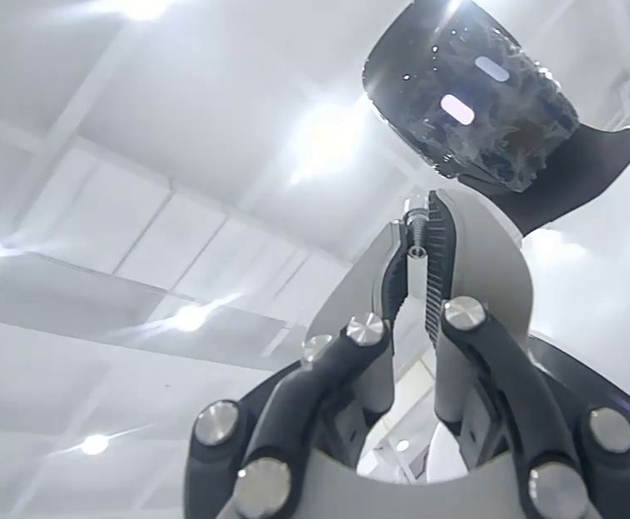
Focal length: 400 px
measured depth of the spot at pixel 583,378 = 26 centimeters
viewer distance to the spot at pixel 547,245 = 32 centimeters
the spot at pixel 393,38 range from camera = 37 centimeters
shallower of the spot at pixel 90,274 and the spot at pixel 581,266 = The spot at pixel 581,266
